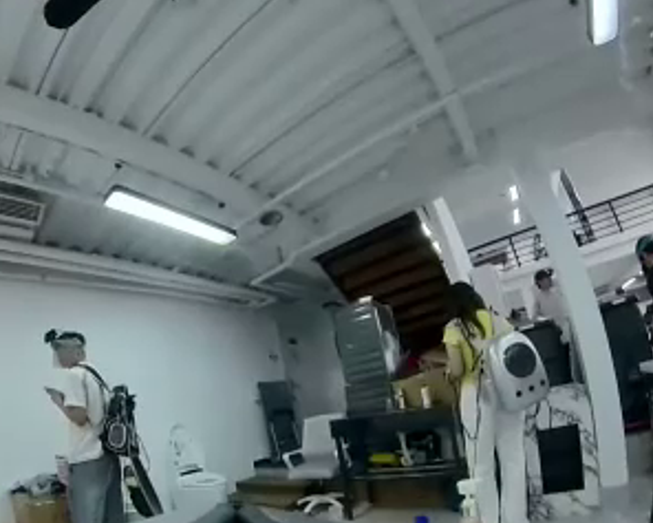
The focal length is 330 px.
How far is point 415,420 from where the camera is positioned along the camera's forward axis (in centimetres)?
241.2

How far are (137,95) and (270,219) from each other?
137.7cm

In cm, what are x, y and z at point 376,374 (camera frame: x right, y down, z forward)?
(53.7, 112.2, 332.7)

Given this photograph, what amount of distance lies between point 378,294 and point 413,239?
3.057 feet

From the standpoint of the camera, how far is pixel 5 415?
1.66m

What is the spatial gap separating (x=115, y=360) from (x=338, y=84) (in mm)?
3040

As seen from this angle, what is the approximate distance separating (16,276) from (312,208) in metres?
2.96

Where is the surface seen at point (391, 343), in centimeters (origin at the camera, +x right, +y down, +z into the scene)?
(71.3, 84.6, 355.4)

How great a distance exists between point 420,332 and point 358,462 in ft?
7.16

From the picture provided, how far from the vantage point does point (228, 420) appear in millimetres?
3607

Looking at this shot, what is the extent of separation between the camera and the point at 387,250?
13.378 feet

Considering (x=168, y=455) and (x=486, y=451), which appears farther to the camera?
(x=168, y=455)

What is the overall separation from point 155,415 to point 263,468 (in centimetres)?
164.9

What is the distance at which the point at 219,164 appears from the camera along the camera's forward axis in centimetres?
258.5

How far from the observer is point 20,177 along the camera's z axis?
1728mm

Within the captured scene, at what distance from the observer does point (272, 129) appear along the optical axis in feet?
7.96

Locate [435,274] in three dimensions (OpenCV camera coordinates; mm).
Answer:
(1351, 136, 4236)

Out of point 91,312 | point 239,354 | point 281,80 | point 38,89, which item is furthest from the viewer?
point 239,354

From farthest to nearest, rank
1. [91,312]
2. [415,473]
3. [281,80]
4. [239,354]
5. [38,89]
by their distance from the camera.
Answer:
[239,354], [91,312], [415,473], [281,80], [38,89]

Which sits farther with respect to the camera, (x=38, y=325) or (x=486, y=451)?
(x=38, y=325)

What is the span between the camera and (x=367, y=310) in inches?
141.49

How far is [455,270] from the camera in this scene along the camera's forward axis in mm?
3239
